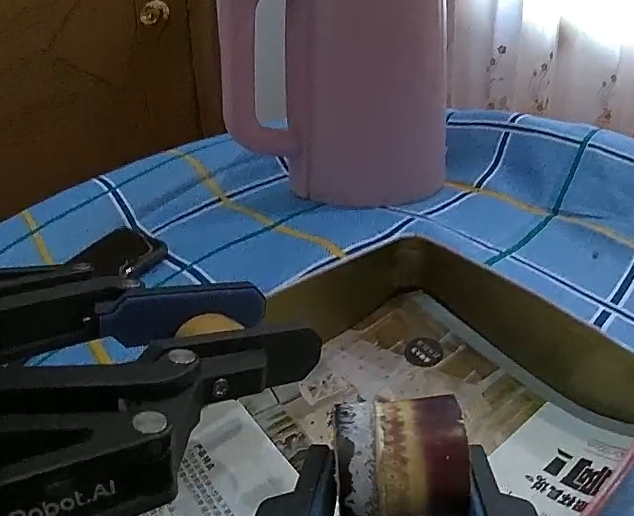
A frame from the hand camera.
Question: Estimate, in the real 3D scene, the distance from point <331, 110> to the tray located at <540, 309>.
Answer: approximately 0.232 m

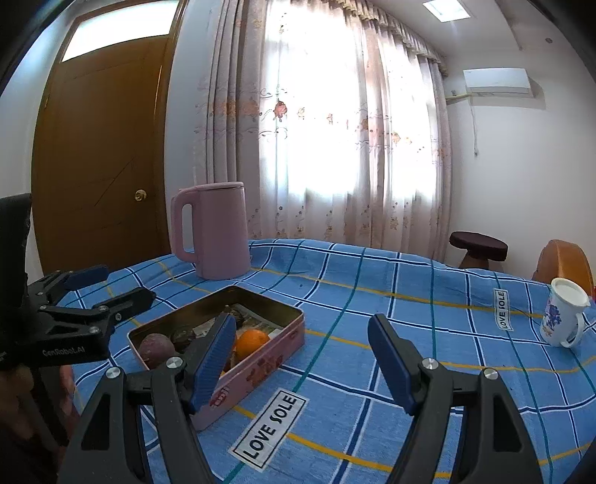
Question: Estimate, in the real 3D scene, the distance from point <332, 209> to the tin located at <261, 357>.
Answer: approximately 1.242 m

